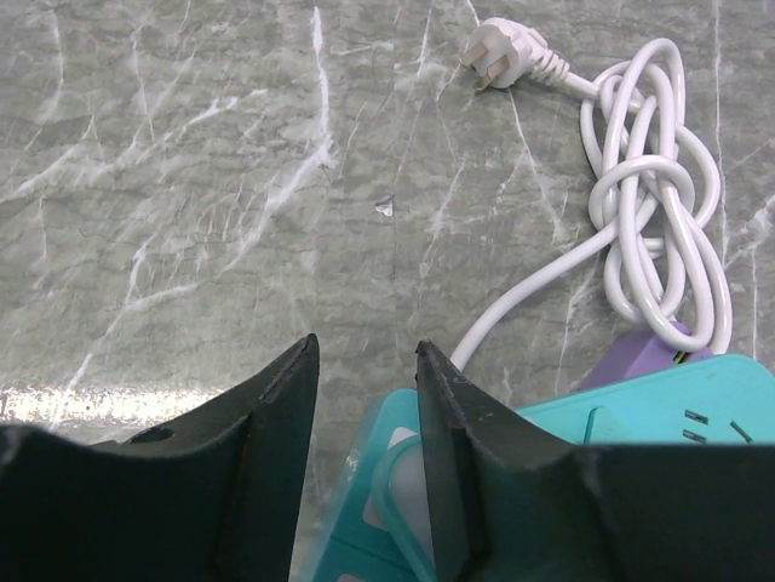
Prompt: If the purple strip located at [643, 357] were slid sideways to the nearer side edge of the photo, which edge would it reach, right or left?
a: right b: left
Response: a

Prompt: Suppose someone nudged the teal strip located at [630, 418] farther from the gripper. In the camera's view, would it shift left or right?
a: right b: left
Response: a

